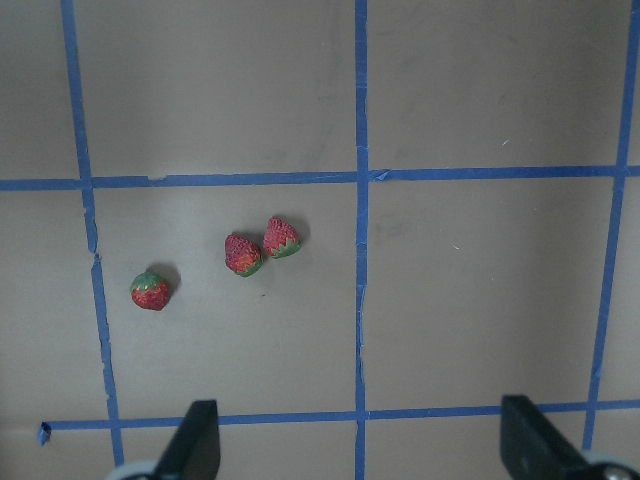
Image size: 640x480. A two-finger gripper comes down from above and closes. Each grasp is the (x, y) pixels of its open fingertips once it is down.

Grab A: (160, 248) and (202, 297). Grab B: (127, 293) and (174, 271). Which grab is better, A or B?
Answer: B

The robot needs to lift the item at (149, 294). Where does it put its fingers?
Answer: [[131, 265], [178, 310]]

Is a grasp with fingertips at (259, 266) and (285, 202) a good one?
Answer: No

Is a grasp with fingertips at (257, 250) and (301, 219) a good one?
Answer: No

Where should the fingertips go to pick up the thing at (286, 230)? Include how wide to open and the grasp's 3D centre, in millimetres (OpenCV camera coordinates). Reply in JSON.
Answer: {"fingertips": [[249, 223], [313, 256]], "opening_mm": 64, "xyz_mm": [-36, -1, 415]}

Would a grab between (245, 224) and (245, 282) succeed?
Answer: Yes

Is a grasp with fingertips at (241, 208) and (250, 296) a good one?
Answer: Yes

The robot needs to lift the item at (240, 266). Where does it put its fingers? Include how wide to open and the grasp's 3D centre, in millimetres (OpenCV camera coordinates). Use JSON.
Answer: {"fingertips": [[234, 283], [255, 224]], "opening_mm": 58, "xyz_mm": [-69, 11, 417]}

